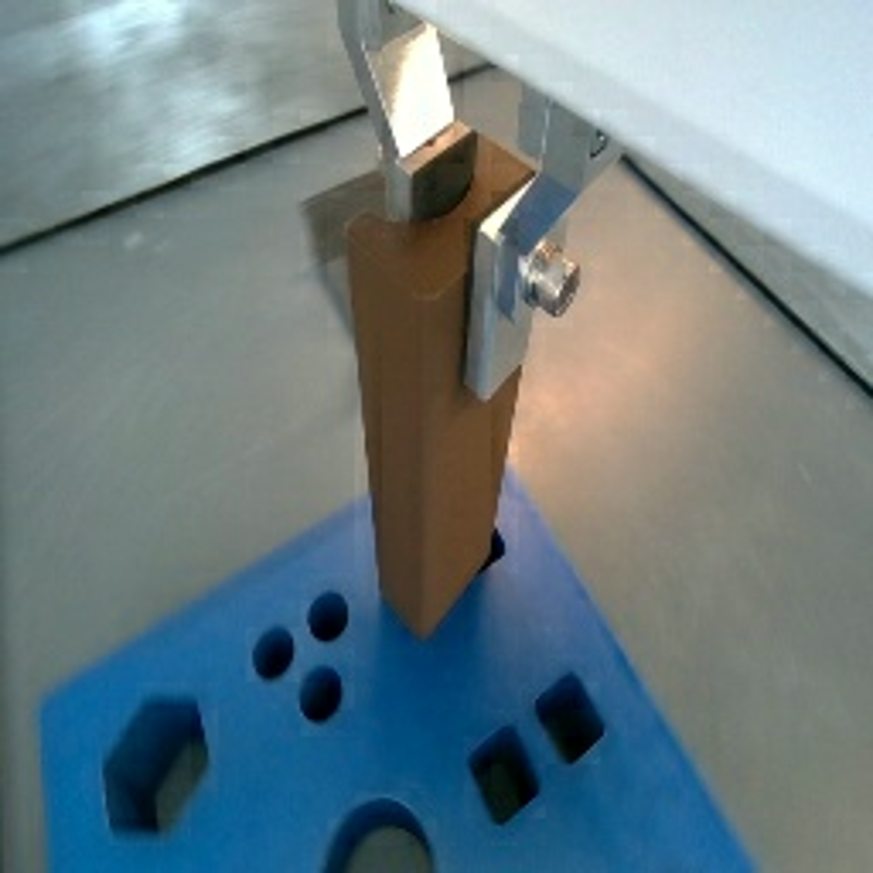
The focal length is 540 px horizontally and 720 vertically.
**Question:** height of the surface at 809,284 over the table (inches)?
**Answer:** 0.7

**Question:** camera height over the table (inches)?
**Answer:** 11.0

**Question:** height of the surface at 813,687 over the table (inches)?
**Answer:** 0.0

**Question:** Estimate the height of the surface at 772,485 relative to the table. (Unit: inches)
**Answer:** 0.0

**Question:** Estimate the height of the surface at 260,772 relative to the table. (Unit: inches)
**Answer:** 2.0

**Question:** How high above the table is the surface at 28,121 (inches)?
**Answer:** 2.3

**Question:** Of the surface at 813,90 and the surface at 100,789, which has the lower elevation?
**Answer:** surface at 100,789

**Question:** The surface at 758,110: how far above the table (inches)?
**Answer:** 9.7

